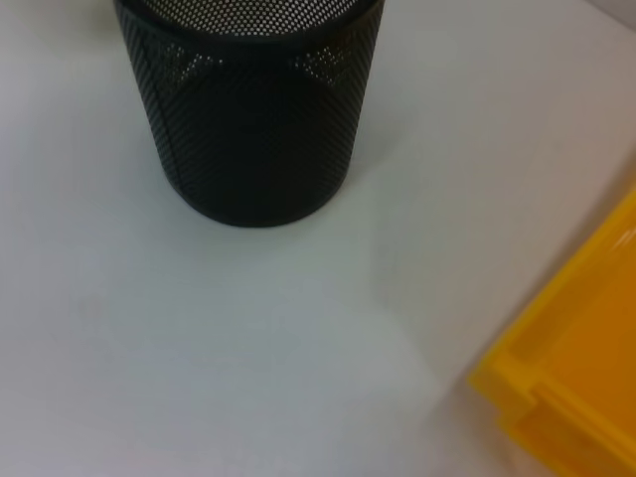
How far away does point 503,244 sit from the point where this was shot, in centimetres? I'd estimate 24.5 cm.
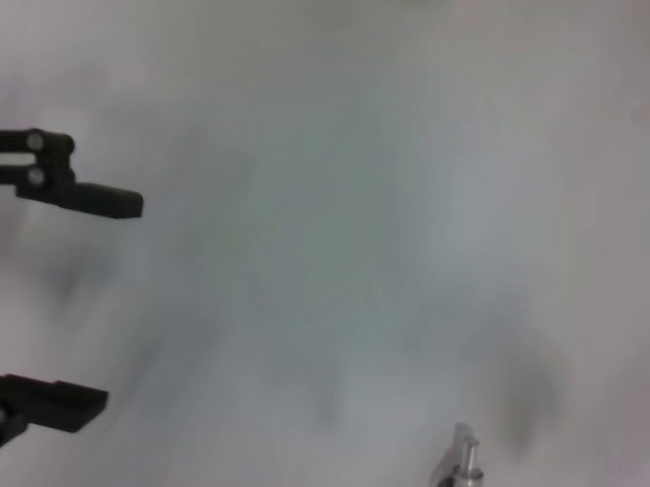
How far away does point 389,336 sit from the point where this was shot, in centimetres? I'd estimate 23.2 cm.
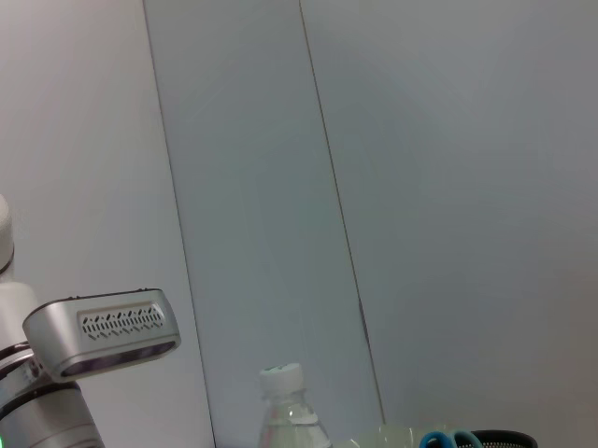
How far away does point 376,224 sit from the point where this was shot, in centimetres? I'd estimate 66.1 cm.
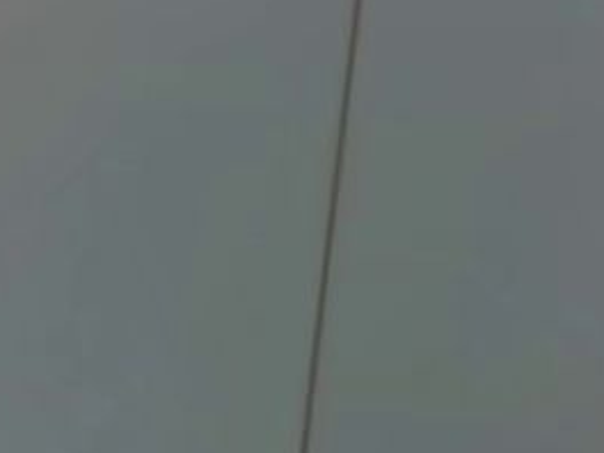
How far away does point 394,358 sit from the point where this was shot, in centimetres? I'd estimate 45.5 cm.
